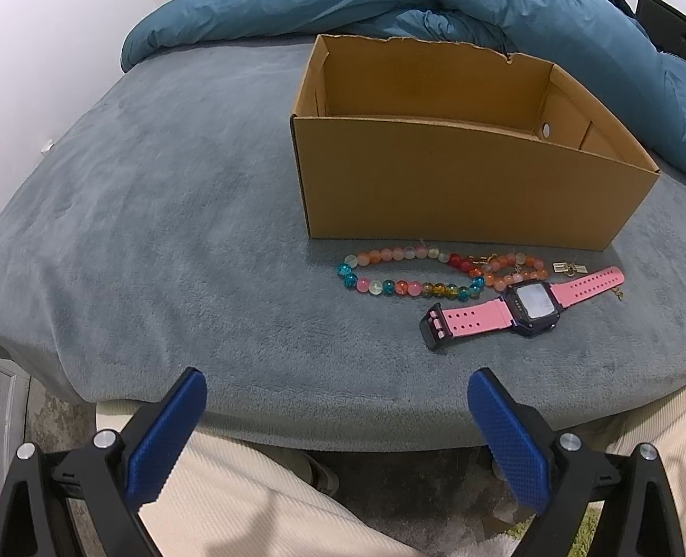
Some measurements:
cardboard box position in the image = (464,183)
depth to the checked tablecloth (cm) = Checked tablecloth not visible.
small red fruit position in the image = No small red fruit in this image.
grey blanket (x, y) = (148,225)
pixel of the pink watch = (525,306)
